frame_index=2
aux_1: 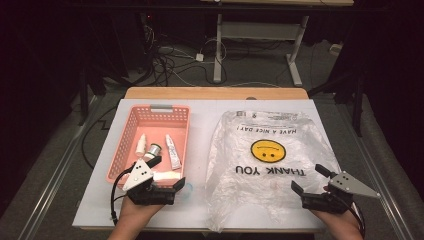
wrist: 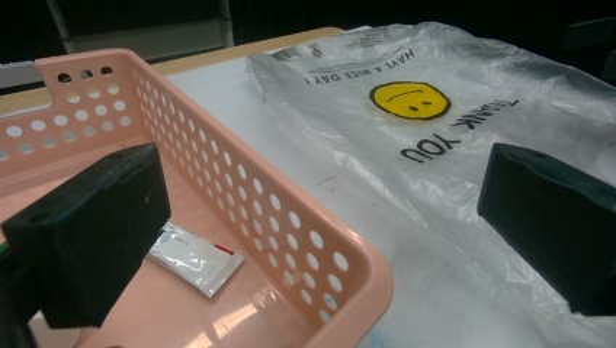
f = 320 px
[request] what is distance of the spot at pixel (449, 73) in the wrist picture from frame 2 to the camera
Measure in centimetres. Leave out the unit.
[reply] 45.6
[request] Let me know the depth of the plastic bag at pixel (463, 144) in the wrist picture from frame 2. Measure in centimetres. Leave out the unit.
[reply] 32.6
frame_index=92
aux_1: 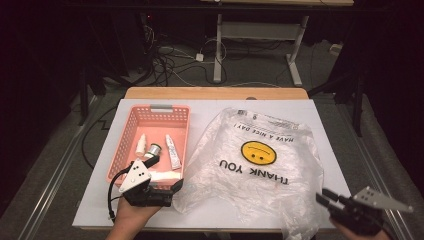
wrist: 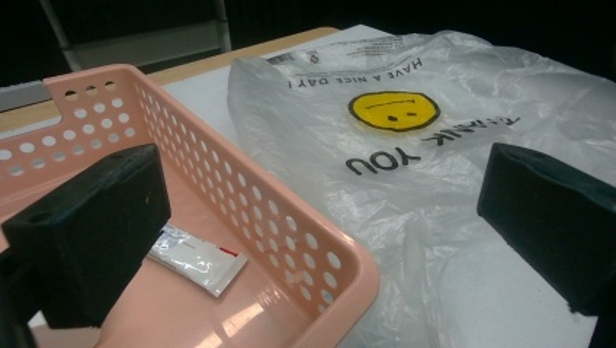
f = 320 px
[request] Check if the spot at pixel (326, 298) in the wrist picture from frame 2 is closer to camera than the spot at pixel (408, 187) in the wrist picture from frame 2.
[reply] Yes
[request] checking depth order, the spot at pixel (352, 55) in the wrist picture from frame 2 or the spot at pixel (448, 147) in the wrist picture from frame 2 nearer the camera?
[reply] spot at pixel (448, 147) in the wrist picture from frame 2
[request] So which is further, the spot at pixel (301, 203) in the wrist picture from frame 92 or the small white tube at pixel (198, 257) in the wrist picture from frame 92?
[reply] small white tube at pixel (198, 257) in the wrist picture from frame 92
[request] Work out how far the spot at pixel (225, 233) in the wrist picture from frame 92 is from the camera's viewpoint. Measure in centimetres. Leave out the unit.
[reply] 23.9
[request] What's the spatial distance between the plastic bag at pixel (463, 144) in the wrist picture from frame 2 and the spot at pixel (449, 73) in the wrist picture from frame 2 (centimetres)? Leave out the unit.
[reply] 18.0
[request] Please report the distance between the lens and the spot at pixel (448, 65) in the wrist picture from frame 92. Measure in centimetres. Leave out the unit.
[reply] 47.0
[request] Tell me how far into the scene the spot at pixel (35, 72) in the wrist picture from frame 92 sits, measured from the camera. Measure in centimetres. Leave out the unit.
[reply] 132.1
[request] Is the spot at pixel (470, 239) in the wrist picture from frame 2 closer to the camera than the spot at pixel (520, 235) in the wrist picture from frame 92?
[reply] No
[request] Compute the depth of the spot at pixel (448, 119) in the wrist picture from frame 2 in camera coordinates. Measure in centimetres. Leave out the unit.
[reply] 36.8
